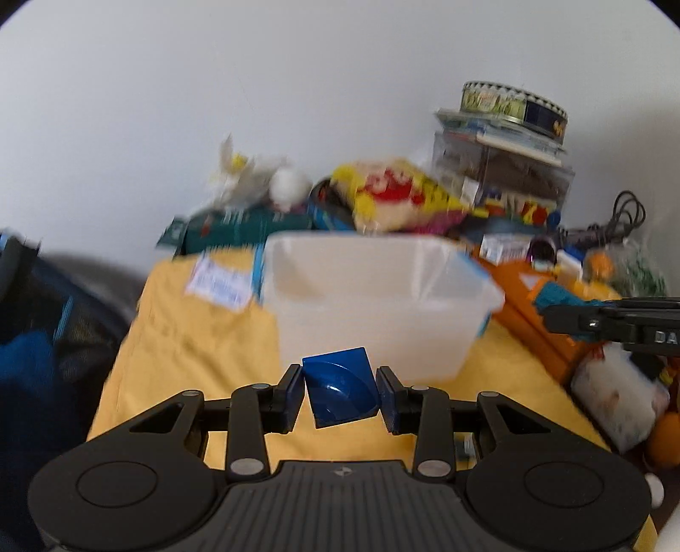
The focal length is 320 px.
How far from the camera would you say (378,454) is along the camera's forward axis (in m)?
0.308

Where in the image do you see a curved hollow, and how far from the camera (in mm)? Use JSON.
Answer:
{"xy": [340, 392], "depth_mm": 135}

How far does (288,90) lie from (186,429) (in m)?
0.780

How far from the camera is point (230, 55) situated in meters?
0.544

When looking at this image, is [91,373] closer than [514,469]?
No

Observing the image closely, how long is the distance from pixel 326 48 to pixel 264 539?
847 millimetres

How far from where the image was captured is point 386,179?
0.598 m

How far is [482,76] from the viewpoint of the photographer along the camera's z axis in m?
0.676

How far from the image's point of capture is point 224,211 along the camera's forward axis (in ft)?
2.162

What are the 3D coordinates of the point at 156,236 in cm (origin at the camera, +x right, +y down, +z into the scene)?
(-49.7, -17.7, 74.6)

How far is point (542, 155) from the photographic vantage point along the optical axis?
502mm

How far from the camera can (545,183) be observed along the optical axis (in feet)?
2.016

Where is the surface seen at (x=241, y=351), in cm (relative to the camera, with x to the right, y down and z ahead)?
(-13.3, 6.8, 41.5)

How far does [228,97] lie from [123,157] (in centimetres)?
30.8

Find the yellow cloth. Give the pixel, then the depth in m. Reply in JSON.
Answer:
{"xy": [191, 339], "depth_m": 0.414}

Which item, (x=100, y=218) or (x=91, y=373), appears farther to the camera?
(x=100, y=218)

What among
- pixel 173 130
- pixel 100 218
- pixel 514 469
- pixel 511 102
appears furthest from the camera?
pixel 100 218

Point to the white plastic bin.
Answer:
(370, 297)

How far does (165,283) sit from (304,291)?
25.5 centimetres

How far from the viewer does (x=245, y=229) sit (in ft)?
1.988
